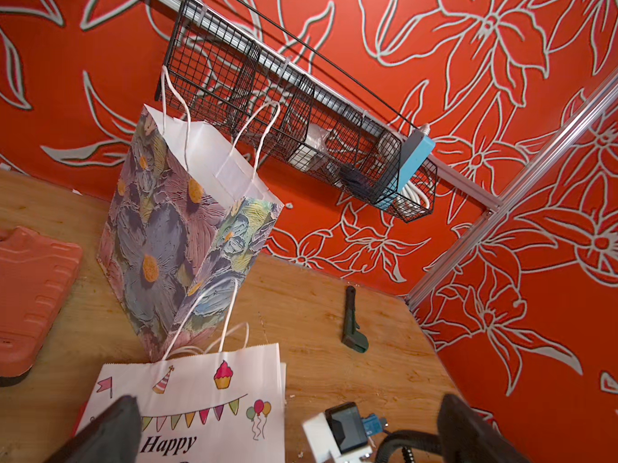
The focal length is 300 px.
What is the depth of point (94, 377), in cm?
38.5
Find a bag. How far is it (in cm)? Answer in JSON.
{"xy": [195, 210], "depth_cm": 34.1}
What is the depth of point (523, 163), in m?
0.84
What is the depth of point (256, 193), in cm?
41.7
